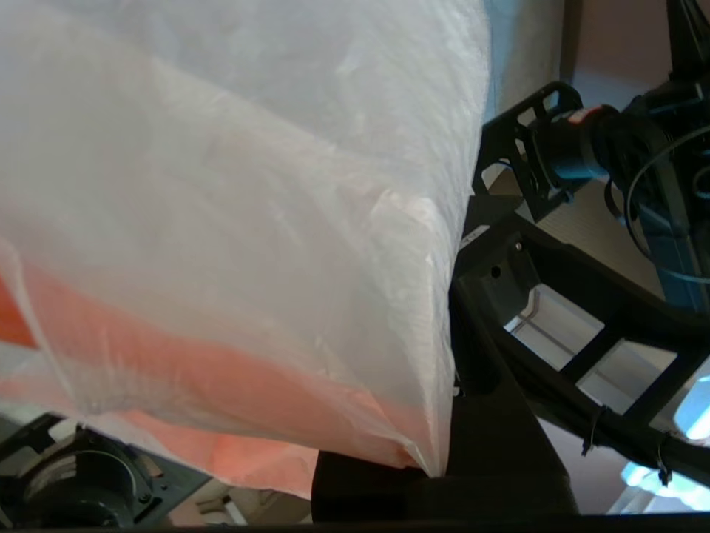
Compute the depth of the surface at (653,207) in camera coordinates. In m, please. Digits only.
0.502
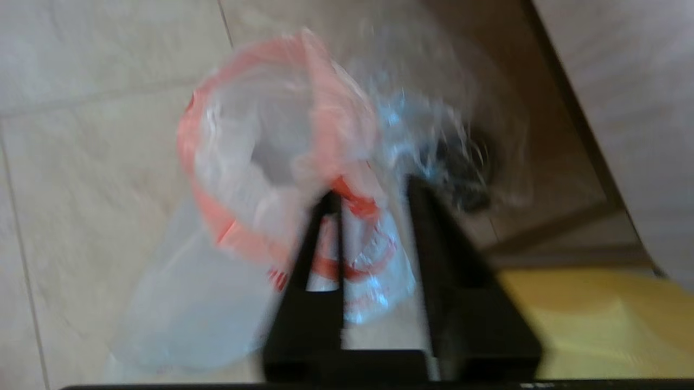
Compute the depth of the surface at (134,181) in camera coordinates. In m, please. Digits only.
0.467
